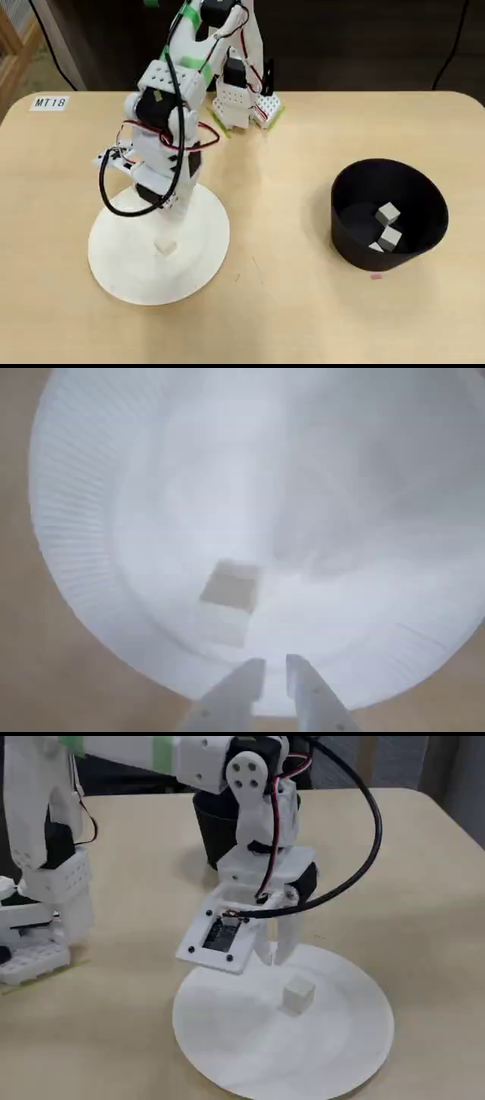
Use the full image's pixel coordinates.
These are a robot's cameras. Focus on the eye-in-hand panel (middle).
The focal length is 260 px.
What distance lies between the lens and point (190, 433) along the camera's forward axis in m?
0.10

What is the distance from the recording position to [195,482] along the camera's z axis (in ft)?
0.37

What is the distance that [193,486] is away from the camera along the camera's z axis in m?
0.11

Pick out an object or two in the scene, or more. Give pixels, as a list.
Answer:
- white plate (83, 519)
